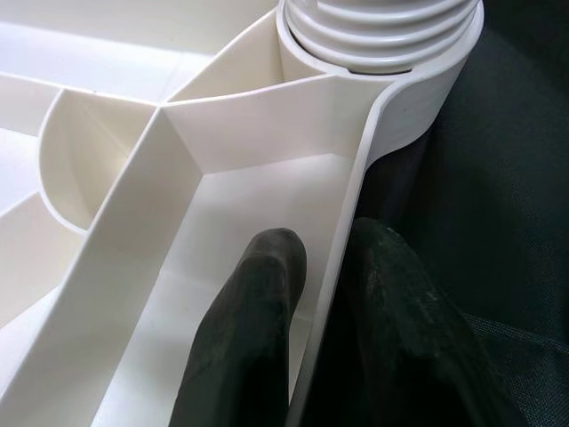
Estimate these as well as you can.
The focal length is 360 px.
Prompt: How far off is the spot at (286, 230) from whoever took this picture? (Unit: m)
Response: Approximately 0.100 meters.

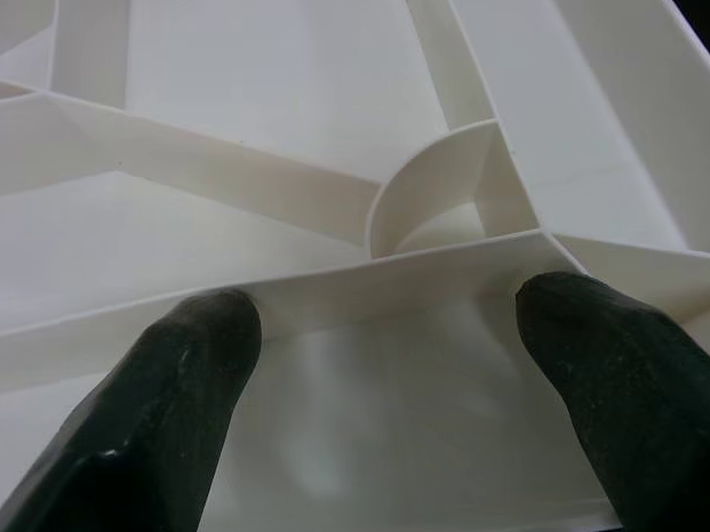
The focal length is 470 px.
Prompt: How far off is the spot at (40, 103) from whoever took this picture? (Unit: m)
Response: Approximately 0.124 meters.

